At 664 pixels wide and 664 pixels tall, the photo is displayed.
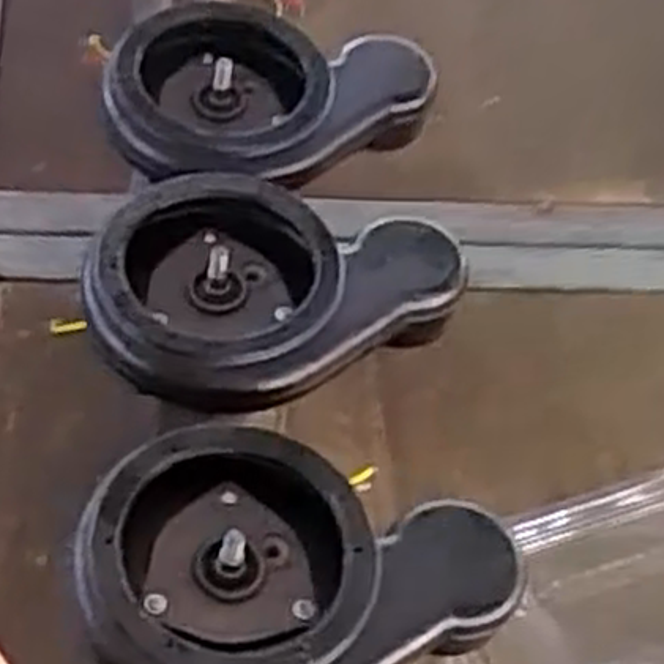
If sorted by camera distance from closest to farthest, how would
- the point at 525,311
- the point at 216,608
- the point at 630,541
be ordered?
the point at 216,608 < the point at 630,541 < the point at 525,311

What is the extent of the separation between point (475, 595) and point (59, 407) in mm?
322

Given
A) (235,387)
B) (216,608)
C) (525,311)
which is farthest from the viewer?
(525,311)

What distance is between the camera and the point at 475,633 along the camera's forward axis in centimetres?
46.7

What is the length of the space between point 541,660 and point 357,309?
0.236 m

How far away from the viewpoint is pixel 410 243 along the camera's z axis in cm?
56.1

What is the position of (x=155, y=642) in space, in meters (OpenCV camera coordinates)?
(-0.064, 0.113, 0.421)

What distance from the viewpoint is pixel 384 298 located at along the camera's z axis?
1.773 feet

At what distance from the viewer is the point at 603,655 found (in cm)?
65.4

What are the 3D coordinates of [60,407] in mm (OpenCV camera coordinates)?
(-162, 45, 693)

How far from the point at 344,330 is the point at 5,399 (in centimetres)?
26.5

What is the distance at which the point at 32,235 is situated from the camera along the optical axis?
29.69 inches

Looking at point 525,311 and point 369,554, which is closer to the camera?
point 369,554

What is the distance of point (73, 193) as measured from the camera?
0.806 m

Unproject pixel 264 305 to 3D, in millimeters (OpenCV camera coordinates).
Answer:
(-32, -12, 549)

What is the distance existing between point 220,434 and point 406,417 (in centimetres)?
24.5

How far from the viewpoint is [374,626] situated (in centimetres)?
44.3

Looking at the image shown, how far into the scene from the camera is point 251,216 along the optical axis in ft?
1.895

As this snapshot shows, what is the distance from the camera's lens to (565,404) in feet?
2.486

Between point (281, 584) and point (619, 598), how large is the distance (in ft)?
0.901

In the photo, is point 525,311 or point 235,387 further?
point 525,311

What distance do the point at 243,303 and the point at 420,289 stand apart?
7.9cm
